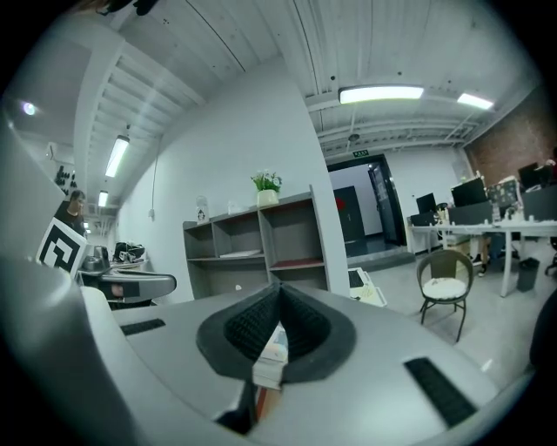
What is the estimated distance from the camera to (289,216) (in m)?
0.66

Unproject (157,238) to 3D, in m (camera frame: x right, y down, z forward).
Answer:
(-1.374, 0.185, 1.154)

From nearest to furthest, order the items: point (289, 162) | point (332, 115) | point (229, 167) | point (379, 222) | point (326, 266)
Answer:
point (326, 266) < point (289, 162) < point (229, 167) < point (332, 115) < point (379, 222)

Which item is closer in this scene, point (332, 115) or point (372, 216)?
point (332, 115)

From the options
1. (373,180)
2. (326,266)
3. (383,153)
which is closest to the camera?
(326,266)

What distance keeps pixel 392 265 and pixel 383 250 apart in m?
0.44

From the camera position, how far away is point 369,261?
2.56m

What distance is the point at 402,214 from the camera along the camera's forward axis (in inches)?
92.48

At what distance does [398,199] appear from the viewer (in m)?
2.39

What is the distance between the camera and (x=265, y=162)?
2.391 ft

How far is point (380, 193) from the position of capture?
9.609 ft

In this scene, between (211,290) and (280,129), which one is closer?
(280,129)

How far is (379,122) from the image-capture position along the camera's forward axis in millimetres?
1622

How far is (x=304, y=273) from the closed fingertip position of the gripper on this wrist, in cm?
58.0

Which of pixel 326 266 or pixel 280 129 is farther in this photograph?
pixel 280 129

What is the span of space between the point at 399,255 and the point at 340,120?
119.12 inches

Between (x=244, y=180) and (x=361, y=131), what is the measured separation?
2.43 metres

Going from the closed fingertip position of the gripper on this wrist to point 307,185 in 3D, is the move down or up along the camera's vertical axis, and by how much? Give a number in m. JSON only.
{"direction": "up", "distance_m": 0.234}

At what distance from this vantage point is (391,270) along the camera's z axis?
2040mm

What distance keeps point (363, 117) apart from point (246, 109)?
2083 millimetres

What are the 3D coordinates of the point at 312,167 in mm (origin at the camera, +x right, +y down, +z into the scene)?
(167, -279, 639)

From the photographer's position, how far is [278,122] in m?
0.72

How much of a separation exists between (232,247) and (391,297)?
6.697 feet

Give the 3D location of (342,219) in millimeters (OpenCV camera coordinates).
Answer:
(2209, -65, 4438)

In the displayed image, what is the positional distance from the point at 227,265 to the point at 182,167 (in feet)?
3.38

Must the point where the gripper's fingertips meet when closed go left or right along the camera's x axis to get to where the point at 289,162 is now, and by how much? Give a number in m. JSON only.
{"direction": "right", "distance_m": 0.055}

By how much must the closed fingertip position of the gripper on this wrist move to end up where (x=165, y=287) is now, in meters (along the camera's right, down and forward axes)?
(-0.151, 0.038, 0.029)
